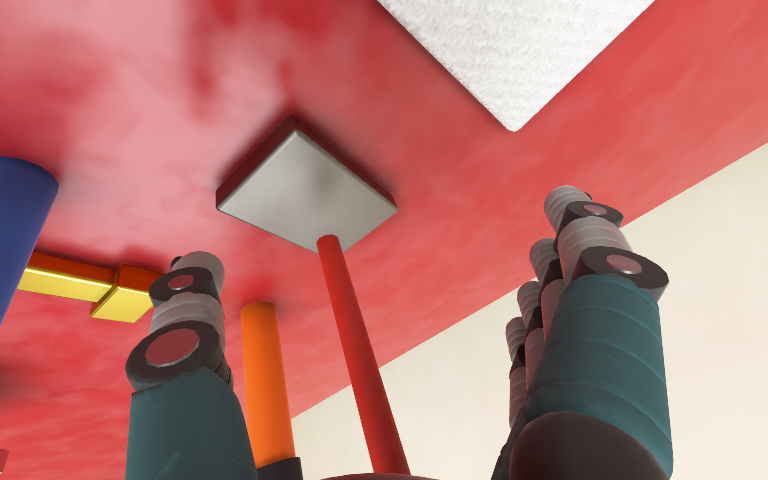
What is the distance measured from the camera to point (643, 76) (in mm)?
236

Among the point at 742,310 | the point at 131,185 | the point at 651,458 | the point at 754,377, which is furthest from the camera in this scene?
the point at 742,310

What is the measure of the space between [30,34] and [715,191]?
802 millimetres

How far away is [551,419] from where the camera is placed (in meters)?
0.044

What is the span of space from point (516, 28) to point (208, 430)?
0.679 ft

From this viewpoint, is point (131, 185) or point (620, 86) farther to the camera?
point (620, 86)

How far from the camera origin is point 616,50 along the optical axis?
21.0 centimetres

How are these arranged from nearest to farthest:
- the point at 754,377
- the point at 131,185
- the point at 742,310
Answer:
the point at 131,185
the point at 754,377
the point at 742,310

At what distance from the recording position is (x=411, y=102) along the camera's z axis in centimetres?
19.2

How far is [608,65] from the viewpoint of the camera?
218 millimetres

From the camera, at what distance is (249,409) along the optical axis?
24.6 centimetres

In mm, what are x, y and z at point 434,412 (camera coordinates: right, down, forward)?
(105, 360, 671)

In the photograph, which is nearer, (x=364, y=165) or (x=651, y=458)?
(x=651, y=458)

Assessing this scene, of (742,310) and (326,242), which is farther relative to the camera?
(742,310)

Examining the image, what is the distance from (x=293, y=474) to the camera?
22.2cm

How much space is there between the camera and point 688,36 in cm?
22.1

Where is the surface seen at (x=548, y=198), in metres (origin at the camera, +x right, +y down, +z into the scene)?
(0.064, -0.016, 0.124)

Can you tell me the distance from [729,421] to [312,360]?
1.906ft

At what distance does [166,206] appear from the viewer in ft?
0.631

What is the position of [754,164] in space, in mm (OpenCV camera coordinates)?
(600, -122, 520)

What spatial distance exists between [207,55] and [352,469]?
0.842m

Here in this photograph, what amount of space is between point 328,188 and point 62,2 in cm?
12.8

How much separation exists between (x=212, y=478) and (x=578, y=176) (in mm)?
348
